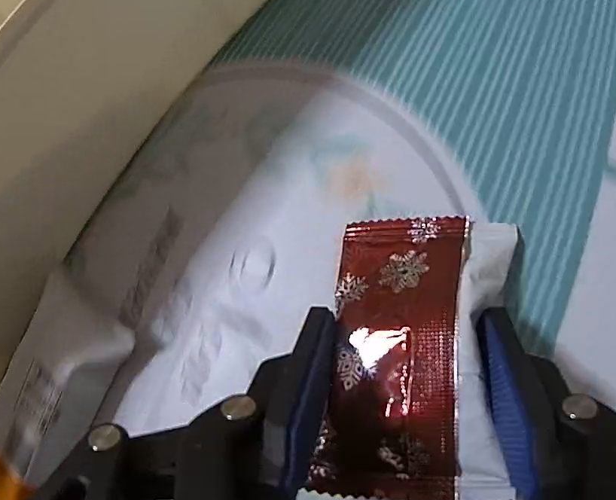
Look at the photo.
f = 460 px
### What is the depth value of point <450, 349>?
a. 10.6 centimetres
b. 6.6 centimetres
a

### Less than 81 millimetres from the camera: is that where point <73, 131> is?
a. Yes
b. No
b

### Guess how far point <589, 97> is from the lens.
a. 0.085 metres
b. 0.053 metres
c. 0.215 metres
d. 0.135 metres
d

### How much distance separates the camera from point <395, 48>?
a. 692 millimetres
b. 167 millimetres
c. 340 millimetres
b

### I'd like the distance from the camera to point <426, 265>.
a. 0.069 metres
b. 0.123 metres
b

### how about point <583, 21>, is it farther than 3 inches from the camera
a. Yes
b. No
a

